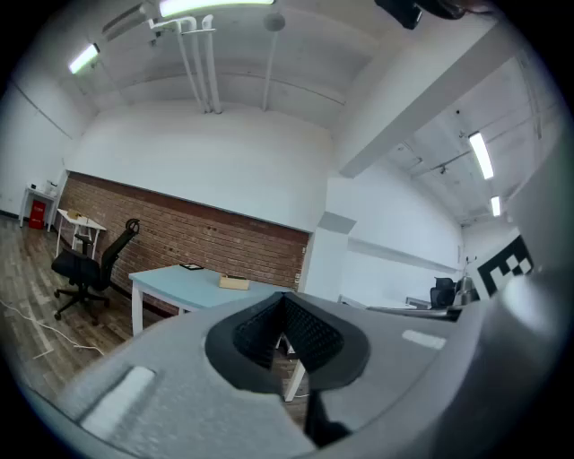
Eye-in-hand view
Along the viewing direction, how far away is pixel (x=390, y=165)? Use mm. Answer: 2060 millimeters
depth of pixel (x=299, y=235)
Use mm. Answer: 1595 millimeters
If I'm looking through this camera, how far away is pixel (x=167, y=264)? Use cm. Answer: 121.9 centimeters
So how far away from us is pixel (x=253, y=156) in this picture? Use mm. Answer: 1480 millimeters
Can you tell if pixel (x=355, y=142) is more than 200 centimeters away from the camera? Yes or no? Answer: no
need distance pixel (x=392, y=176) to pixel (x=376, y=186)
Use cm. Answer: 62.6 centimeters
